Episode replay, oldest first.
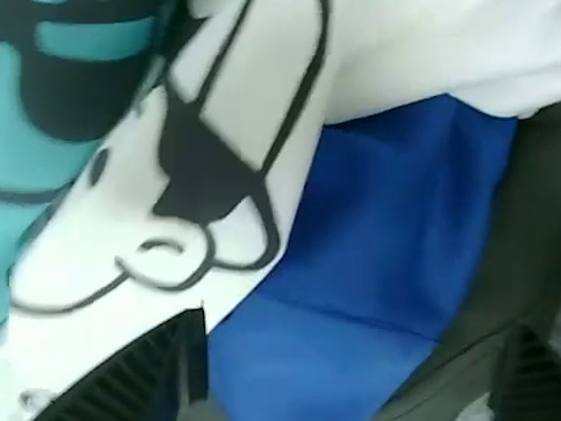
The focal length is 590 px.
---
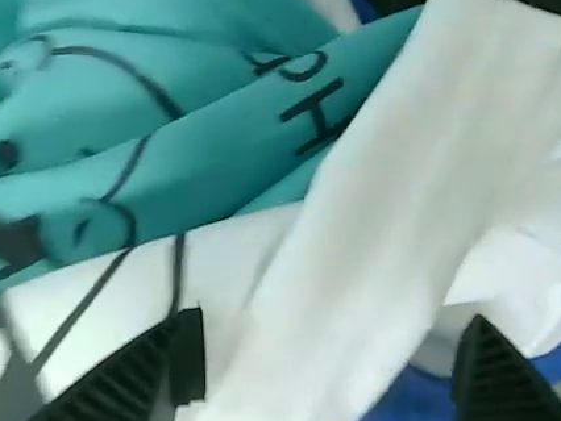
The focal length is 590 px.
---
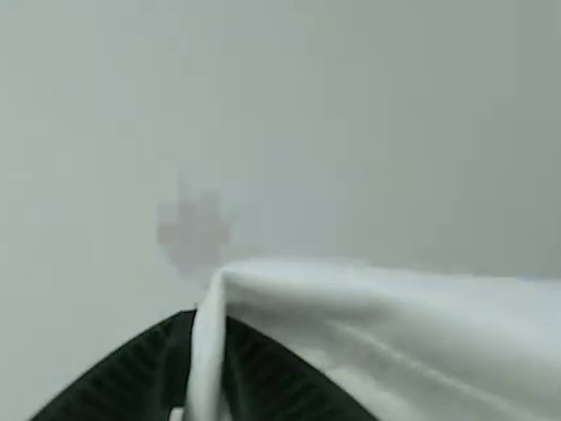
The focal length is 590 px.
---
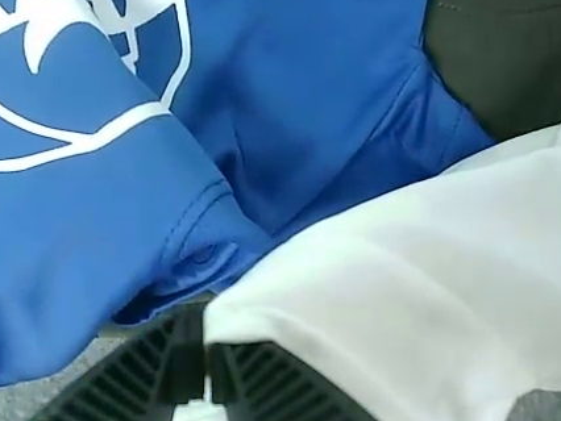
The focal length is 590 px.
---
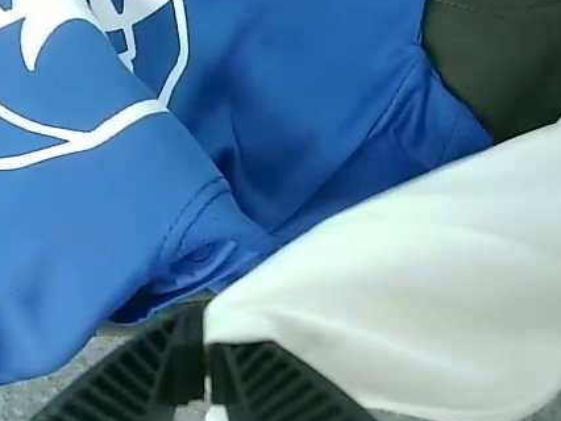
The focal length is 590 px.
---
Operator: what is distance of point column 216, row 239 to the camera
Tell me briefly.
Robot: The scene depth at point column 216, row 239 is 16.5cm.
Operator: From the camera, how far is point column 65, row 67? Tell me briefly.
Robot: Point column 65, row 67 appears at a camera distance of 16.9cm.
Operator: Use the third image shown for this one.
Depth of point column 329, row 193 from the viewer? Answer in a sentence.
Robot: The camera sees point column 329, row 193 at a depth of 34.0cm.
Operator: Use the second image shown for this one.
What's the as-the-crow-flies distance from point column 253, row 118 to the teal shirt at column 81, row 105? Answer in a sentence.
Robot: Measured point to point, point column 253, row 118 and the teal shirt at column 81, row 105 are 5.5cm apart.
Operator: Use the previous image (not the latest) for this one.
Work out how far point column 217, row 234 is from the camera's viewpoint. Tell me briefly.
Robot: Point column 217, row 234 lies at roughly 16.2cm from the camera.
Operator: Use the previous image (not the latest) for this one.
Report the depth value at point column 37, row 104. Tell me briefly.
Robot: Point column 37, row 104 appears at a camera distance of 17.0cm.
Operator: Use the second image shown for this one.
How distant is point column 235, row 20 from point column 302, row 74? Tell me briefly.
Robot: Point column 302, row 74 and point column 235, row 20 are 3.6cm apart.
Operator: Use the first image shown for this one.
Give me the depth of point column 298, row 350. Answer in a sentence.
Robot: In camera coordinates, point column 298, row 350 has a depth of 17.7cm.
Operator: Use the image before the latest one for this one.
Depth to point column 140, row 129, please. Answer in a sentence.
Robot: In camera coordinates, point column 140, row 129 has a depth of 16.3cm.
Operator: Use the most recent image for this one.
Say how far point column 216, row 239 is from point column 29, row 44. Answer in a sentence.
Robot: The real-world distance between point column 216, row 239 and point column 29, row 44 is approximately 8.1cm.
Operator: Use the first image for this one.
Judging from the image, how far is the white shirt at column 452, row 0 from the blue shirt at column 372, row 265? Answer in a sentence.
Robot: The vector from the white shirt at column 452, row 0 to the blue shirt at column 372, row 265 has a length of 7.2cm.
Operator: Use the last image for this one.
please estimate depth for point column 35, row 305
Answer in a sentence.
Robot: From the look of it, point column 35, row 305 is 18.1cm from the camera.
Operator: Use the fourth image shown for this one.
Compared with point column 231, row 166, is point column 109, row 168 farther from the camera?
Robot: No
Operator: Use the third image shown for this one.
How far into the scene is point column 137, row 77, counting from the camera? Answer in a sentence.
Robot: Seen from the camera, point column 137, row 77 lies at a depth of 33.5cm.
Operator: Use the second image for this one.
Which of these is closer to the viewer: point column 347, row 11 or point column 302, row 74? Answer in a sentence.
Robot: Of point column 347, row 11 and point column 302, row 74, the camera is closer to point column 302, row 74.
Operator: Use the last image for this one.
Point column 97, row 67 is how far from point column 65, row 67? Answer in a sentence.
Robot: The segment joining point column 65, row 67 and point column 97, row 67 has a length of 0.9cm.
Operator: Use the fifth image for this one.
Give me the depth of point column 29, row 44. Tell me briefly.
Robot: Point column 29, row 44 lies at roughly 17.2cm from the camera.
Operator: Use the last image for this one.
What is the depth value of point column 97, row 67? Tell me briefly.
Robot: Measured from the camera, point column 97, row 67 is 16.8cm away.
